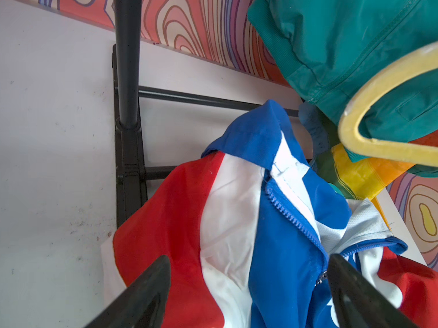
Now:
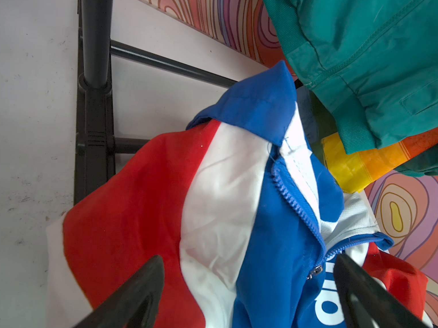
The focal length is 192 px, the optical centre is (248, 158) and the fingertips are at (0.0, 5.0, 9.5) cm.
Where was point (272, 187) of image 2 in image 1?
[268, 203]
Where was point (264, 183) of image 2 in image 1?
[261, 200]
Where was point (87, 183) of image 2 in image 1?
[126, 207]
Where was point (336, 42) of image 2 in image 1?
[329, 62]
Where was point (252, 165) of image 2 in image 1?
[250, 186]
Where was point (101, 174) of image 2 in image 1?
[136, 199]
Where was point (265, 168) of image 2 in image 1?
[261, 187]
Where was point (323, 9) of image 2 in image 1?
[312, 37]
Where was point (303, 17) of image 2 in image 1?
[296, 45]
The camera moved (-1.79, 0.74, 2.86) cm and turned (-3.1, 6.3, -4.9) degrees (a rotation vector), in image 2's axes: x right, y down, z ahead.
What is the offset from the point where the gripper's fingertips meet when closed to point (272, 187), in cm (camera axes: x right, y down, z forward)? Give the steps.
Match in image 1: (268, 203)
Lens distortion: small
Without the rotation = (268, 203) rotated by (3.1, -6.3, 4.9) degrees = (243, 193)
Disparity in x = 243 - 272 = -29 px
Pixels from centre = 243 - 248 = -5 px
Depth = (focal length · move right - pixels from centre · move ahead) / disparity = (192 · (-1.79) - (-5) · 2.86) / (-29) = (-343.68 - (-14.3)) / (-29) = -329.38 / (-29) = 11.4 cm
Right of the camera = (x - centre x) · depth / focal length = (272 - 248) · 11.4 / 192 = 1.4 cm
Down from the camera = (y - centre y) · depth / focal length = (187 - 158) · 11.4 / 192 = 1.7 cm
From the fingertips = (right, down, depth) - fingertips = (1.4, 1.7, 11.4) - (0.0, 5.0, 9.5) = (1.4, -3.3, 1.9) cm
Is that point where the fingertips would close? no
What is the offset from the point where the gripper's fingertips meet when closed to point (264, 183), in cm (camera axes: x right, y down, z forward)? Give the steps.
Match in image 1: (261, 200)
Lens distortion: small
Without the rotation = (261, 200) rotated by (3.1, -6.3, 4.9) degrees = (237, 189)
Disparity in x = 237 - 264 = -27 px
Pixels from centre = 237 - 248 = -11 px
Depth = (focal length · move right - pixels from centre · move ahead) / disparity = (192 · (-1.79) - (-11) · 2.86) / (-27) = (-343.68 - (-31.46)) / (-27) = -312.22 / (-27) = 11.6 cm
Right of the camera = (x - centre x) · depth / focal length = (264 - 248) · 11.6 / 192 = 1.0 cm
Down from the camera = (y - centre y) · depth / focal length = (183 - 158) · 11.6 / 192 = 1.5 cm
From the fingertips = (right, down, depth) - fingertips = (1.0, 1.5, 11.6) - (0.0, 5.0, 9.5) = (1.0, -3.5, 2.1) cm
Is that point where the fingertips would close? no
